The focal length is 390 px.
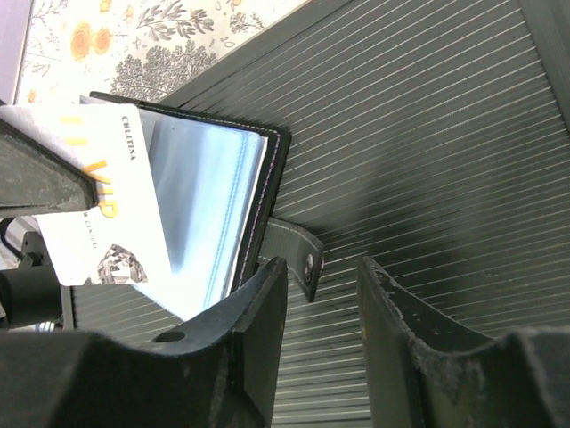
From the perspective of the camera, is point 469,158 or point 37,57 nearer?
point 469,158

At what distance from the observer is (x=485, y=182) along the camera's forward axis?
0.421 feet

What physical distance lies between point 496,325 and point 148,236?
148 mm

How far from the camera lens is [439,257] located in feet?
0.447

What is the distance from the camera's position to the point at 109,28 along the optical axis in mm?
427

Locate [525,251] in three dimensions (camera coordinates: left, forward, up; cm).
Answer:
(-8.0, 12.0, -1.3)

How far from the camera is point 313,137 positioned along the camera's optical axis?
6.65 inches

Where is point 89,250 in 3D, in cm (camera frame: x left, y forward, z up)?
(8.9, 18.5, -1.7)

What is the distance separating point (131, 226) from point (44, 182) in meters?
0.037

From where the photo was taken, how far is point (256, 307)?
9.4cm

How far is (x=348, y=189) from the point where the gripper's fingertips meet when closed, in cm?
3.4

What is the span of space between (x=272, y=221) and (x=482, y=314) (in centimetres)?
9.4

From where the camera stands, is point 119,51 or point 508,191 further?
point 119,51

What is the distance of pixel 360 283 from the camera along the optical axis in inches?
4.75

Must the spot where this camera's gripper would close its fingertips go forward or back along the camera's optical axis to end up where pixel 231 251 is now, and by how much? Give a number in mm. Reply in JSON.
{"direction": "forward", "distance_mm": 31}

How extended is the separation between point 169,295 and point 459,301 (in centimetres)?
13.9

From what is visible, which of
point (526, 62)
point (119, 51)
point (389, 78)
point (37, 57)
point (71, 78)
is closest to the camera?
point (526, 62)

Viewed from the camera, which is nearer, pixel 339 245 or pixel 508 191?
pixel 508 191

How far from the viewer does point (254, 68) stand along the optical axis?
18.9 centimetres

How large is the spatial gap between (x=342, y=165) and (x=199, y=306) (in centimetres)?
9.5

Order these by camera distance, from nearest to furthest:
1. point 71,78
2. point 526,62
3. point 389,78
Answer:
point 526,62, point 389,78, point 71,78

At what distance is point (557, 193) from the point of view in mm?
115

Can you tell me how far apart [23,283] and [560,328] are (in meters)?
0.469

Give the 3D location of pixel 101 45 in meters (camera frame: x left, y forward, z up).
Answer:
(0.195, 0.434, 0.181)

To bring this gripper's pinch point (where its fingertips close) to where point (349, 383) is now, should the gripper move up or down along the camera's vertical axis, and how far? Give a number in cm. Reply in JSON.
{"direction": "down", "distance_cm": 4.9}

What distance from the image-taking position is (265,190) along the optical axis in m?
0.174

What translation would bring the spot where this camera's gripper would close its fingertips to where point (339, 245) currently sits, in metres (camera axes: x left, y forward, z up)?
(-0.009, 0.011, 0.007)
